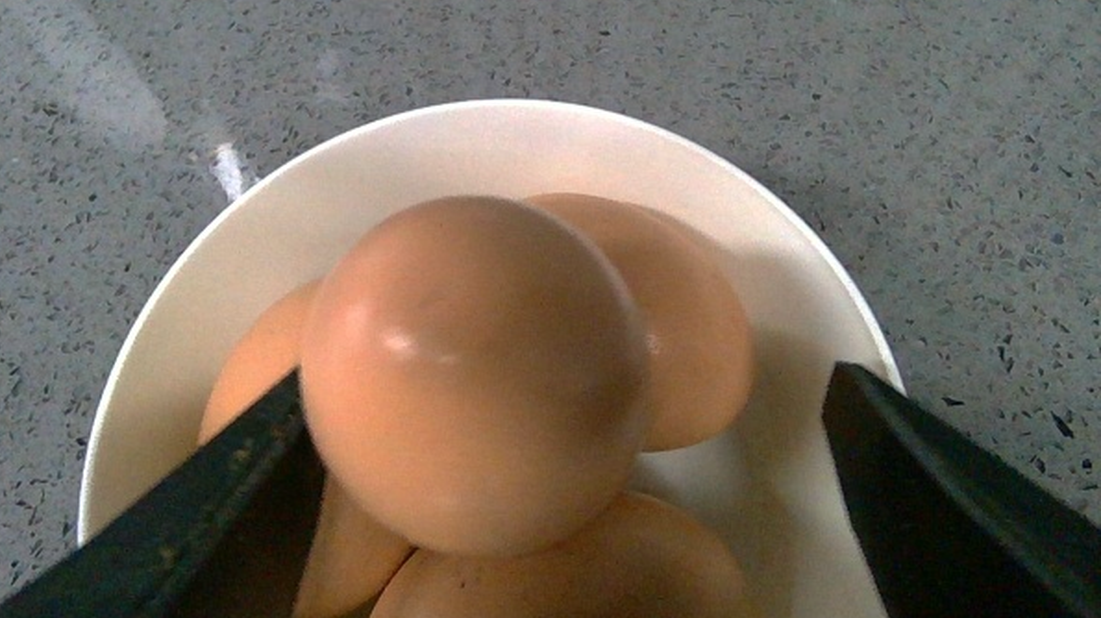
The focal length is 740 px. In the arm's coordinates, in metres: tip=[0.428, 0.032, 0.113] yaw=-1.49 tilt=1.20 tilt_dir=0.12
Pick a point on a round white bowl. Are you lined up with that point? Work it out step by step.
Round white bowl: pixel (761, 482)
Where the gripper would land if it went straight down: (568, 383)
Gap right in the image ≈ 0.033 m
Gap up in the image ≈ -0.002 m
Image right, in the arm's axes = (cos(yaw), sin(yaw)) = (cos(-1.49), sin(-1.49)) = (0.081, -0.997)
Image up, in the arm's axes = (-sin(yaw), cos(yaw)) = (0.997, 0.081)
Move = gap right × image right + gap up × image up = 0.033 × (0.081, -0.997) + (-0.002) × (0.997, 0.081) = (0.001, -0.033) m
Goal = tip + move = (0.428, 0.032) + (0.001, -0.033) = (0.429, -0.001) m
Length of the move = √(0.001² + (-0.033)²) = 0.033 m
Lined up (within 0.02 m)? 0.033 ≥ 0.02, so no
